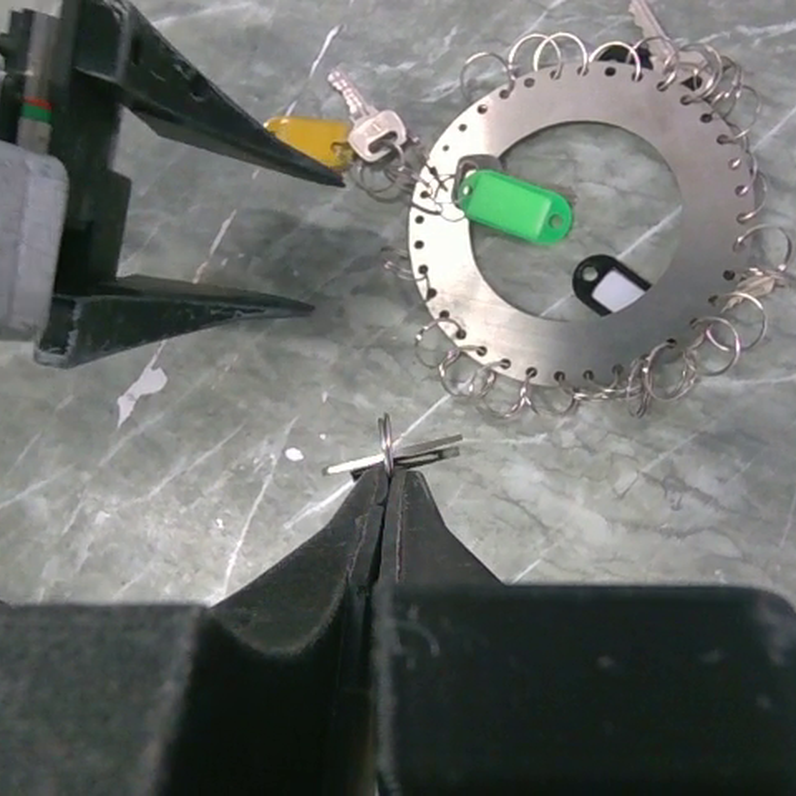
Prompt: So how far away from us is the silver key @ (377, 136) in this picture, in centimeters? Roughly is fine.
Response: 32 centimeters.

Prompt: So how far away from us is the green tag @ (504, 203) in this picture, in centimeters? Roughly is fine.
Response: 30 centimeters.

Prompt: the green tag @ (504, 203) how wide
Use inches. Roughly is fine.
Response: 1 inch.

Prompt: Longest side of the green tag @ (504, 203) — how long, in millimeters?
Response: 49 millimeters.

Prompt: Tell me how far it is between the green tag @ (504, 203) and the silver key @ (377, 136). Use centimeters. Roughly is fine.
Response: 7 centimeters.

